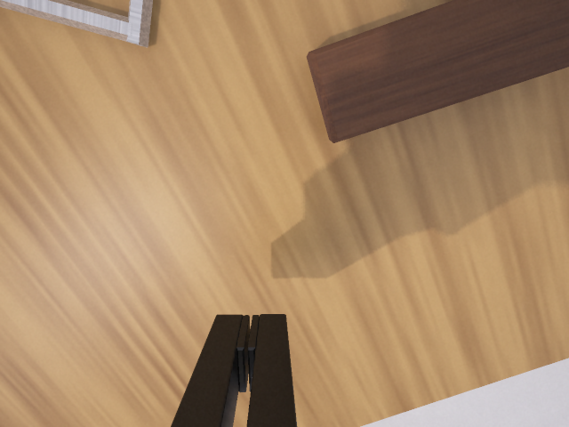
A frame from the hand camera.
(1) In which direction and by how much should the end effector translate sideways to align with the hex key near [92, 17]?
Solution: Left 1.7 in
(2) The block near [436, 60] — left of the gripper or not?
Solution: No
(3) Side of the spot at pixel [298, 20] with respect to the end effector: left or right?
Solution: Right
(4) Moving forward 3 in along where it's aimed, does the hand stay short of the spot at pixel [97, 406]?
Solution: No
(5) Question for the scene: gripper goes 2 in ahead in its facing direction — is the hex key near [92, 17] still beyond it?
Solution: No
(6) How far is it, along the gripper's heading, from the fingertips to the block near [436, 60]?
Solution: 0.5 in
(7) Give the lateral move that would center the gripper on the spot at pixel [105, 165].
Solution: Left 2.0 in
